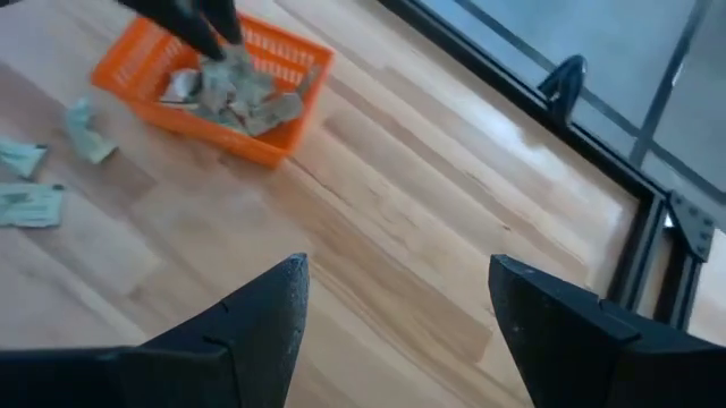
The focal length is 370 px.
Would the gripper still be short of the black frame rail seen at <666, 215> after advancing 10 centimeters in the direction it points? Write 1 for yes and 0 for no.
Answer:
1
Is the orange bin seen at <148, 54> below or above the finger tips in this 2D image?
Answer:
above
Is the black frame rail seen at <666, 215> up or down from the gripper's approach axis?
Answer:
down
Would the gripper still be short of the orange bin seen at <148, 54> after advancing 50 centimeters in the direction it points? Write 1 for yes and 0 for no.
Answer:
0
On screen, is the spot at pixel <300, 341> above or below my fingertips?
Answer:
below
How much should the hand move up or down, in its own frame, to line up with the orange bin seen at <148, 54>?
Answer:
up: 2.6 inches
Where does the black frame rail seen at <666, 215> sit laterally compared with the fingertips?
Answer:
right: 12.5 inches
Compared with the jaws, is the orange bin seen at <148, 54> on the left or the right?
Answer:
left
